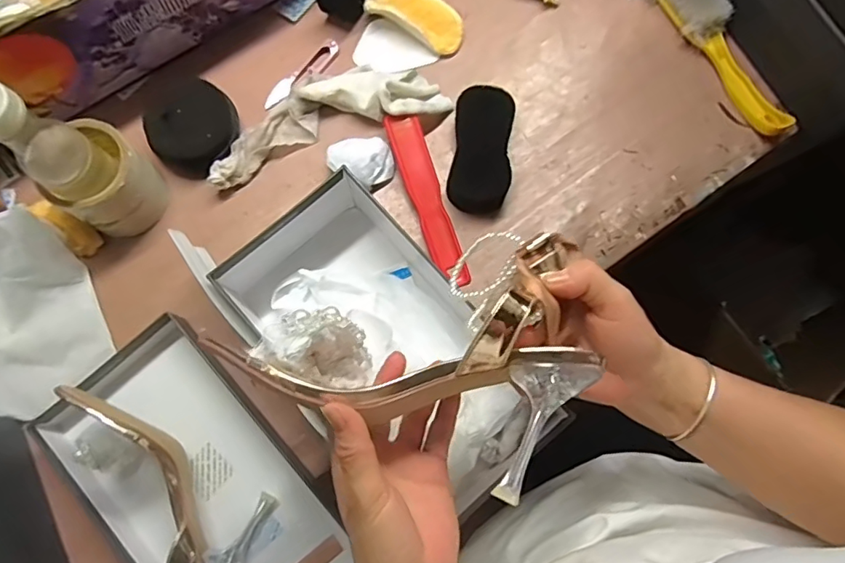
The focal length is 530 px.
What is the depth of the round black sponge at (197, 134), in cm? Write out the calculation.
Edge pixels: (226, 94), (162, 162)
Physical size ≈ 9.9 cm
Size in the image = sqrt((226 - 162)^2 + (162 - 94)^2) = 93 px
Distance = focal length * physical size / size in the image = 530 * 9.9 / 93 = 56.4 cm
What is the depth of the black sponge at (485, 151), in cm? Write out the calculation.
Edge pixels: (490, 85), (474, 216)
Physical size ≈ 13.9 cm
Size in the image = sqrt((490 - 474)^2 + (216 - 85)^2) = 132 px
Distance = focal length * physical size / size in the image = 530 * 13.9 / 132 = 55.8 cm
